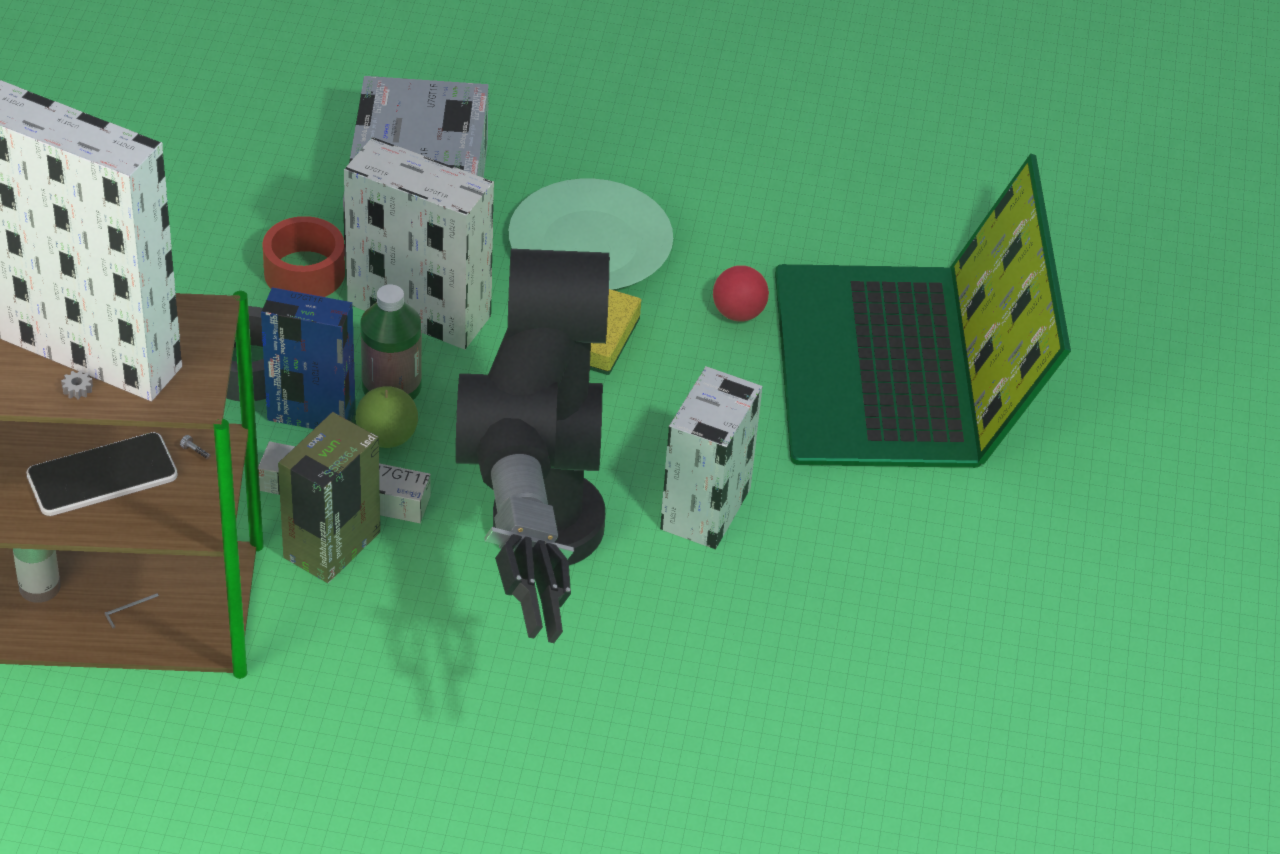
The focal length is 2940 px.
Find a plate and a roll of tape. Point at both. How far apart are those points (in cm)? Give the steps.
Plate: pixel (596, 226), depth ≈ 360.3 cm
Roll of tape: pixel (299, 241), depth ≈ 353.9 cm
Offset in the image plane ≈ 35.8 cm
Depth offset = 360.3 − 353.9 = 6.4 cm
Distance = √(offset in the image plane² + depth offset²) = √(35.8² + 6.4²) = 36.4 cm
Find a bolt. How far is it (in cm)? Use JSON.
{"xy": [190, 444], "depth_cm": 304.7}
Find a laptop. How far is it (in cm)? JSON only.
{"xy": [924, 345], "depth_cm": 347.7}
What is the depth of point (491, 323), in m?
3.484
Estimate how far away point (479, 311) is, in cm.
344.8
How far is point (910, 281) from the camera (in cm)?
355.3
